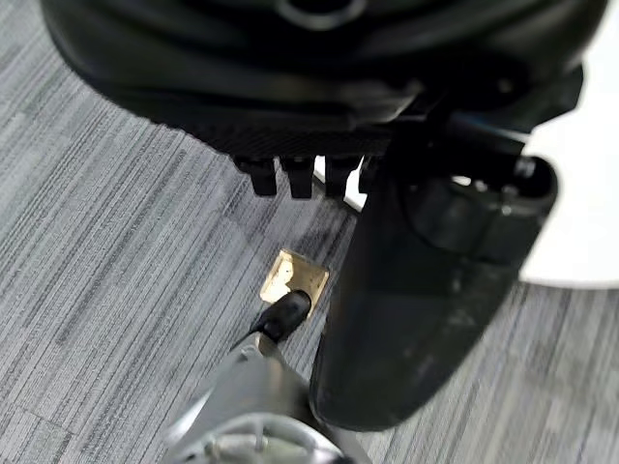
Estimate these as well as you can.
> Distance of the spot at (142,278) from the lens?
58.6 cm
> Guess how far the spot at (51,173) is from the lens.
59.2 cm
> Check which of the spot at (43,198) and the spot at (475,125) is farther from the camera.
The spot at (43,198)
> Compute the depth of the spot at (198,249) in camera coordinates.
60.7 cm
